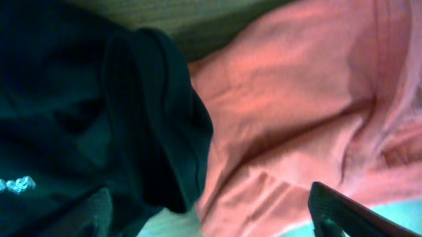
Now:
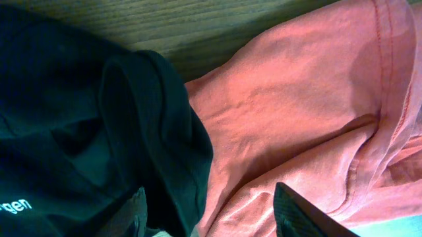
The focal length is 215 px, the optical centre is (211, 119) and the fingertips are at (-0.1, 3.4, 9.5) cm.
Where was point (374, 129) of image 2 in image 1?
[370, 113]
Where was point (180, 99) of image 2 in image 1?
[183, 77]
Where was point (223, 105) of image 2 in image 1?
[223, 86]
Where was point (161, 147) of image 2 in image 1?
[164, 123]
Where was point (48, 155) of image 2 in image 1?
[52, 133]
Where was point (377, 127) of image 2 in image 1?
[372, 111]
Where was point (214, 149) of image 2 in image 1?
[214, 129]
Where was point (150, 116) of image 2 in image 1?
[152, 91]
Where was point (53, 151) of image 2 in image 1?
[55, 130]
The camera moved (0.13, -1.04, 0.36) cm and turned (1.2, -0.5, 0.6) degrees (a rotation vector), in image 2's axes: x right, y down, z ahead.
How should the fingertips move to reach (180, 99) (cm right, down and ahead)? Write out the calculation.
Match in image 1: (183, 77)
Lens distortion: small
Without the rotation = (183, 77) rotated by (-1.2, 0.5, -0.6) degrees = (185, 82)
Parallax in y = 82 − 99 = -17 px
Pixels from centre = 82 − 119 = -37 px
Depth = (focal length × move down − pixels from centre × move ahead) ÷ parallax = (215 × (-1.04) − (-37) × 0.36) ÷ (-17) = (-223.6 − (-13.32)) ÷ (-17) = -210.28 ÷ (-17) = 12.4 cm
Right of the camera = (x − centre x) × depth ÷ focal length = (180 − 211) × 12.4 ÷ 215 = -1.8 cm
Down from the camera = (y − centre y) × depth ÷ focal length = (99 − 119) × 12.4 ÷ 215 = -1.2 cm
From the fingertips = (right, down, depth) − fingertips = (-1.8, -1.2, 12.4) − (-0.1, 3.4, 9.5) = (-1.7, -4.6, 2.9) cm
Between the fingers? no
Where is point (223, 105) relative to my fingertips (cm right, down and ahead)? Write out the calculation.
Match in image 1: (223, 86)
Lens distortion: small
Without the rotation = (223, 86) rotated by (-1.2, 0.5, -0.6) degrees = (225, 90)
Parallax in y = 90 − 105 = -15 px
Pixels from centre = 90 − 119 = -29 px
Depth = (focal length × move down − pixels from centre × move ahead) ÷ parallax = (215 × (-1.04) − (-29) × 0.36) ÷ (-15) = (-223.6 − (-10.44)) ÷ (-15) = -213.16 ÷ (-15) = 14.2 cm
Right of the camera = (x − centre x) × depth ÷ focal length = (223 − 211) × 14.2 ÷ 215 = 0.8 cm
Down from the camera = (y − centre y) × depth ÷ focal length = (105 − 119) × 14.2 ÷ 215 = -0.9 cm
From the fingertips = (right, down, depth) − fingertips = (0.8, -0.9, 14.2) − (-0.1, 3.4, 9.5) = (0.9, -4.3, 4.7) cm
Between the fingers? no
